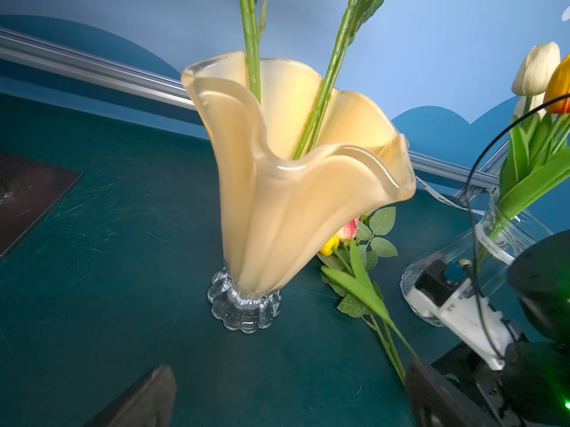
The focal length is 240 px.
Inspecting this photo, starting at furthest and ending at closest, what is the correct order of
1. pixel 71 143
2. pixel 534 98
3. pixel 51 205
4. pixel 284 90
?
pixel 71 143 → pixel 51 205 → pixel 534 98 → pixel 284 90

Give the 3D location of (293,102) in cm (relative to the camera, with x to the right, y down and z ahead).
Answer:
(0.7, -8.1, 19.2)

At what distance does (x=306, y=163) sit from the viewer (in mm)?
103

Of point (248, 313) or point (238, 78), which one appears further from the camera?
point (248, 313)

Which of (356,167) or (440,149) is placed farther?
(440,149)

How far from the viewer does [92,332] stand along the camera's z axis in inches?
8.64

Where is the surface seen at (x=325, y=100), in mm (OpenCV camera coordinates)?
(32, -82, 191)

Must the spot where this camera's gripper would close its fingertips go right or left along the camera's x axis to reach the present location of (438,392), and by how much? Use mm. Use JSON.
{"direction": "right", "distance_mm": 48}

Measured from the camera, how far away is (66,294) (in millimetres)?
233

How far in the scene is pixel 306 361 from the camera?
0.259m

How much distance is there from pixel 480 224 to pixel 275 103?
28.9cm

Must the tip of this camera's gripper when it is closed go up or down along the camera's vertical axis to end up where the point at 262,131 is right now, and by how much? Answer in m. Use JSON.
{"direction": "up", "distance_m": 0.088}

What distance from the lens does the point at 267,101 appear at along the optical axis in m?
0.187

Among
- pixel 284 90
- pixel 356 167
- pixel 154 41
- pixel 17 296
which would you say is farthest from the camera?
pixel 154 41

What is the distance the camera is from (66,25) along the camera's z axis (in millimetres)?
386

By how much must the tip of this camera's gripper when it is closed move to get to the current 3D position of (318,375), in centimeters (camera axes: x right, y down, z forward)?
(3.5, 11.1, 16.1)

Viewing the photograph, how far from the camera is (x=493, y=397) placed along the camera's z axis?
0.185 metres

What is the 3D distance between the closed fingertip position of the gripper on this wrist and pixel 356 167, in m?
0.087

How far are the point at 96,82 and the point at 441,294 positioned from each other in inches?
20.99

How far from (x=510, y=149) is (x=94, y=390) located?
46.0 centimetres

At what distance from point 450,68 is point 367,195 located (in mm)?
556

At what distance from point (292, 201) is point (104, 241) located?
259 millimetres

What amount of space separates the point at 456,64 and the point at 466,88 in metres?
0.067

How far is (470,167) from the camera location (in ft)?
2.303

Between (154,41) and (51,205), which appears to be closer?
(51,205)

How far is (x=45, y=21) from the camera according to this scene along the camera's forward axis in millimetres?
379

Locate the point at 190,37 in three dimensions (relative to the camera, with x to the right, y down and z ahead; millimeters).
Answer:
(-157, -274, 420)
